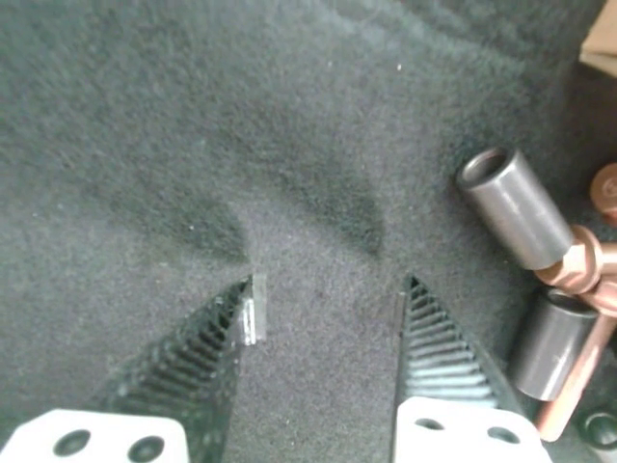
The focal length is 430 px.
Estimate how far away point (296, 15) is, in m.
0.112
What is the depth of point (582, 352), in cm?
13.9
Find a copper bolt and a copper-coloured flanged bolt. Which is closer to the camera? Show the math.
Copper bolt: pixel (551, 420), depth ≈ 15.8 cm
Copper-coloured flanged bolt: pixel (590, 259), depth ≈ 12.5 cm
Depths: 12.5 < 15.8
Answer: copper-coloured flanged bolt
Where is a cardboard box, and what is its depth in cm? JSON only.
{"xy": [599, 52], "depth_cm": 11.4}
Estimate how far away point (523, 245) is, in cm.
12.2
